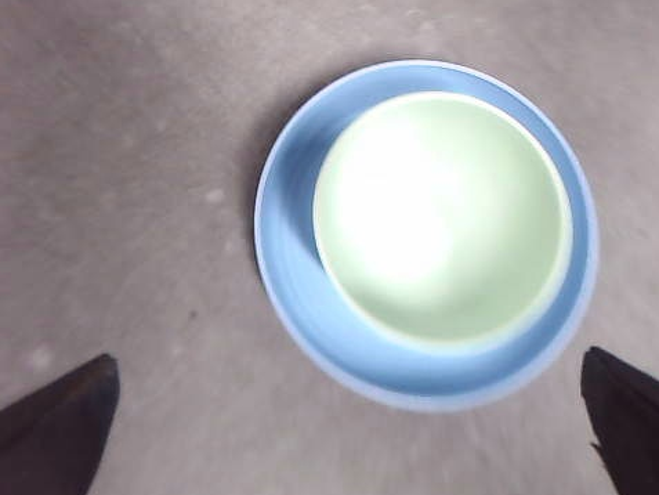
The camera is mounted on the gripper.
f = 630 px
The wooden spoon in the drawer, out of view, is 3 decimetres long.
How far into the scene is point (x=390, y=85), counting from the camera in cm? Format: JSON
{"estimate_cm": 37.7}

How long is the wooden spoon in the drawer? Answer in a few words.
3 decimetres

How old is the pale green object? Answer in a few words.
Can't tell from the photo.

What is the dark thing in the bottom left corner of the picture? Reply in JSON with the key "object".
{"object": "gripper finger"}

From the camera, how far is point (x=20, y=223) in cm? Format: JSON
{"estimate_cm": 35.1}

Give me the direct distance from the bowl @ (x=442, y=219) to point (x=499, y=416). (Unit: cm) Format: JSON
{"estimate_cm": 12.2}

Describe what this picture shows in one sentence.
A pale green bowl sits inside a wider blue dish on a grey-brown surface, with dark gripper fingers at the lower left and lower right edges.

